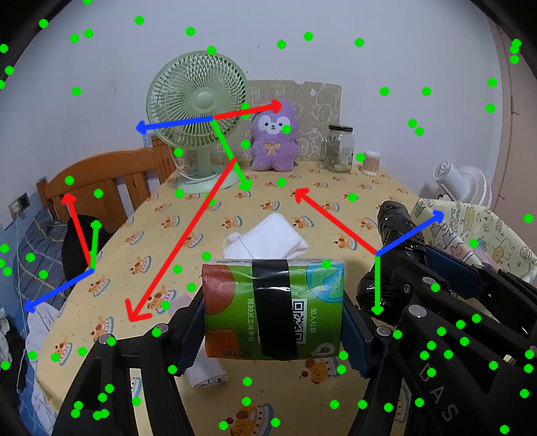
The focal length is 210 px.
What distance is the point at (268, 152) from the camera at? 53.8cm.
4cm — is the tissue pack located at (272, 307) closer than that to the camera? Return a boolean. False
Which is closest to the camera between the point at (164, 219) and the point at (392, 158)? The point at (164, 219).
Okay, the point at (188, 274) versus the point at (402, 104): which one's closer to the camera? The point at (188, 274).
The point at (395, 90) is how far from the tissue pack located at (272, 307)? 81.6cm.
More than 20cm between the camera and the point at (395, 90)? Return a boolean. True
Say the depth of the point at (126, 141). 56.4cm.
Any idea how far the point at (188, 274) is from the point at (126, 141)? 66.5cm.
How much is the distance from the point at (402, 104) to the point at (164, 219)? 83.7cm.
